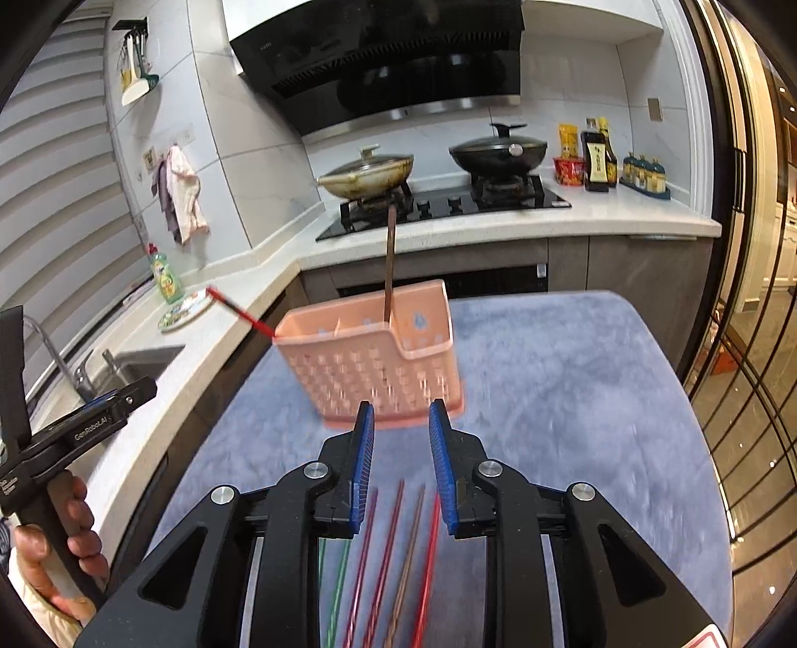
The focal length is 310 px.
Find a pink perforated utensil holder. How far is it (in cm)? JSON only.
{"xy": [358, 364], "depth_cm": 30.4}
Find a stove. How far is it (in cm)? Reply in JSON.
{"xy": [448, 210], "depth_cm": 83.4}
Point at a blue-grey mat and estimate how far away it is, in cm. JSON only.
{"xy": [573, 374], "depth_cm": 34.8}
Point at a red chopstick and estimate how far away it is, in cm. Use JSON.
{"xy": [239, 312], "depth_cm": 28.0}
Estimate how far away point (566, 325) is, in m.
0.423
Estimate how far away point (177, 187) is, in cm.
65.2
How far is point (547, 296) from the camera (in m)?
0.496
